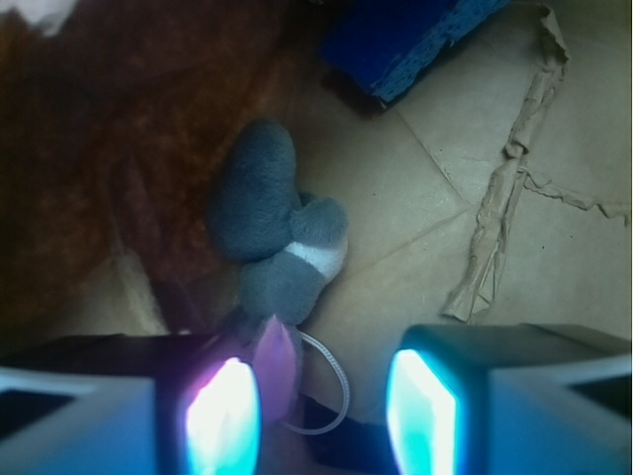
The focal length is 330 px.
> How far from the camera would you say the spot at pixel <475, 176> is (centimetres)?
12.1 centimetres
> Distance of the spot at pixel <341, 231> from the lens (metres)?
0.111 metres
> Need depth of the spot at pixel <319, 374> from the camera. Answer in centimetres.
12.7 centimetres
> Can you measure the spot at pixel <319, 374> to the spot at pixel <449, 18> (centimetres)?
13.8 centimetres
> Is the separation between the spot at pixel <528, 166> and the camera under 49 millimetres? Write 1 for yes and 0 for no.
0
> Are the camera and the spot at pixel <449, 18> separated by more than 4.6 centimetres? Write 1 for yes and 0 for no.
1
